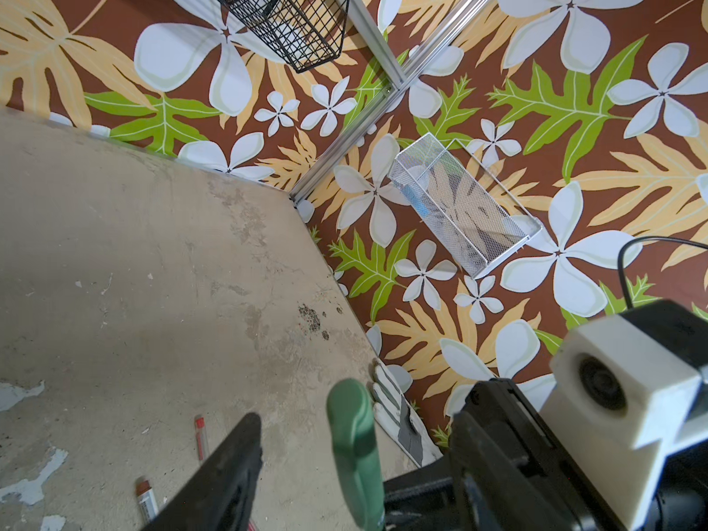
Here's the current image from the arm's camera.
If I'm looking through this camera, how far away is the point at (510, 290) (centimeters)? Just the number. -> 60.6
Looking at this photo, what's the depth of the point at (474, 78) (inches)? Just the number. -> 25.3
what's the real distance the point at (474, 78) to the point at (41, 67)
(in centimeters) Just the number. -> 72.3
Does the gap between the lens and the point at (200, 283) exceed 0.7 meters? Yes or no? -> no
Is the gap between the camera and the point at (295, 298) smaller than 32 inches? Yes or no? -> yes
